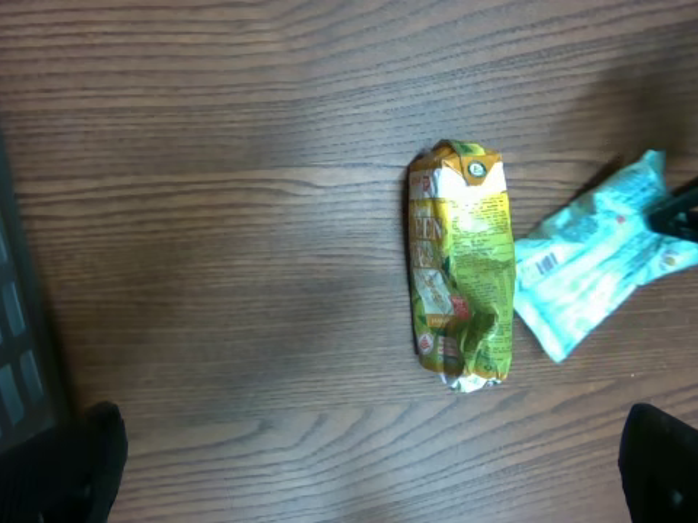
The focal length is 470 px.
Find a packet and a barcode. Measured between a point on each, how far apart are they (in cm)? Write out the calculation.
Packet: at (461, 253), depth ≈ 25.9 cm
Barcode: at (546, 263), depth ≈ 29.7 cm
Difference in the image plane ≈ 6.1 cm
Depth difference = 29.7 - 25.9 = 3.8 cm
Total distance = √(difference in the image plane² + depth difference²) = √(6.1² + 3.8²) = 7.2 cm
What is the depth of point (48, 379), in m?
0.265
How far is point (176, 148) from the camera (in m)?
0.281
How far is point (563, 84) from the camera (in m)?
0.306
